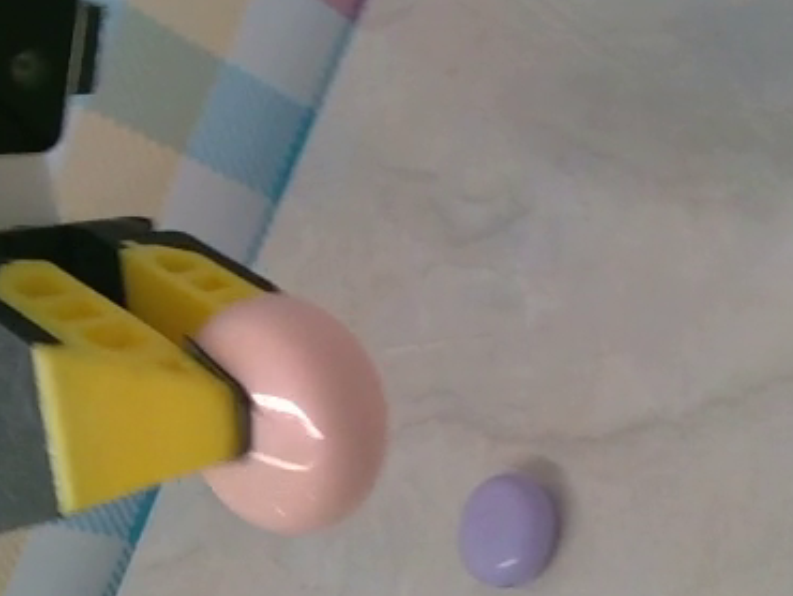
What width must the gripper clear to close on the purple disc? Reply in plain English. I'd say 47 mm.
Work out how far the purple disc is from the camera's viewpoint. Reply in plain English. Estimated at 355 mm.
